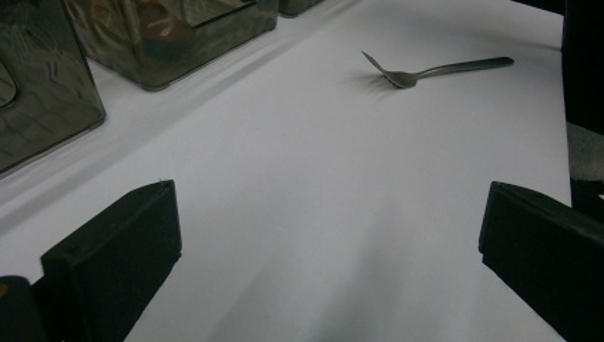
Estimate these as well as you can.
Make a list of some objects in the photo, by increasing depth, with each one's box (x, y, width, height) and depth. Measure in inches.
- transparent plastic container: [0, 0, 105, 174]; 5.9 in
- transparent plastic container: [66, 0, 212, 90]; 7.4 in
- silver metal fork: [362, 51, 152, 37]; 10.2 in

